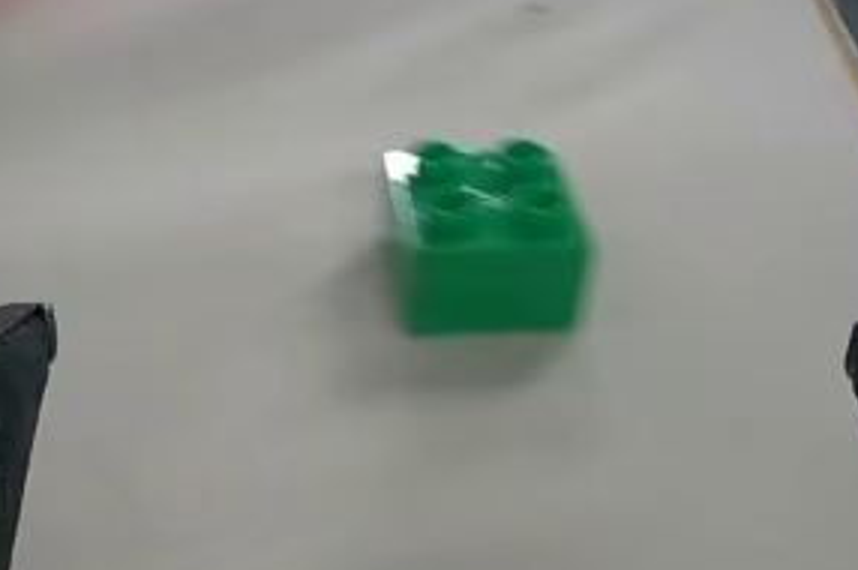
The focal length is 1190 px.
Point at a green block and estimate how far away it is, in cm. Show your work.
Location: (484, 220)
Endpoints: (390, 240), (585, 232)
Size in pixels = sqrt((585 - 390)**2 + (240 - 232)**2) = 195 px
Actual size ~ 3.4 cm
Distance from the camera = focal length * actual size / size in pixels = 1190 * 3.4 / 195 = 20.7 cm
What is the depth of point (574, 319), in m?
0.209
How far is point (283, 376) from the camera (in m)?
0.200
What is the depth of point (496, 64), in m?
0.294
